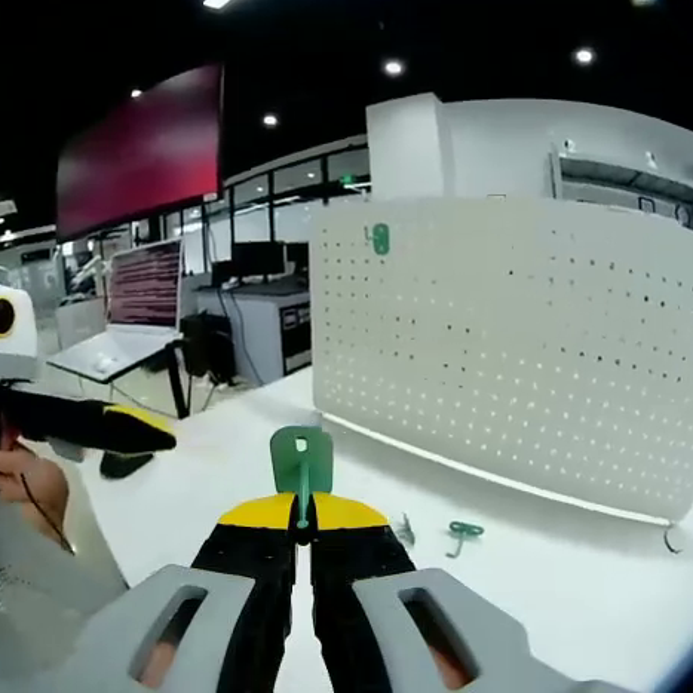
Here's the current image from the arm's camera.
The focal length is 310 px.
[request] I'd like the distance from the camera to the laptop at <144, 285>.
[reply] 75.9 cm
